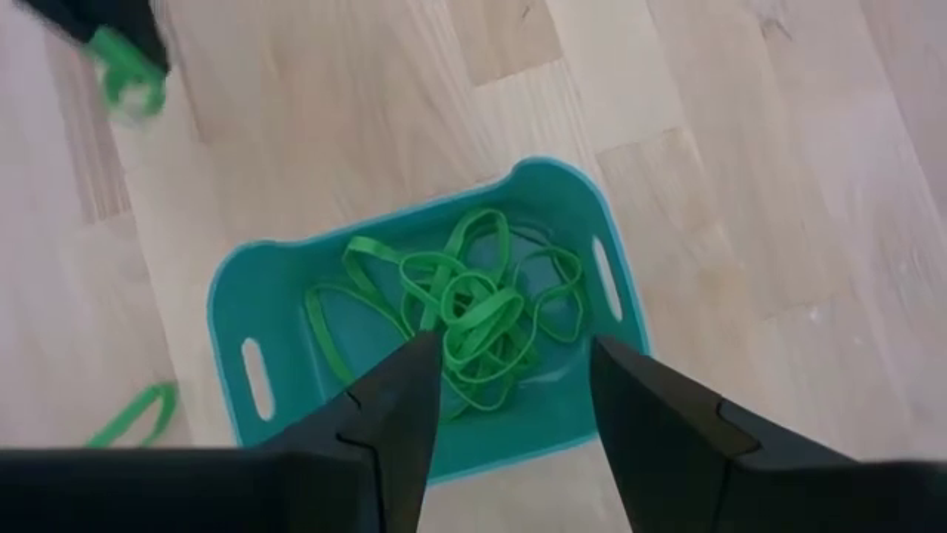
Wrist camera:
the teal basket at (548,197) vertical alignment error from the tool axis, hand camera = Up: 1.3 cm
the teal basket at (548,197) left-right relation to gripper = Right
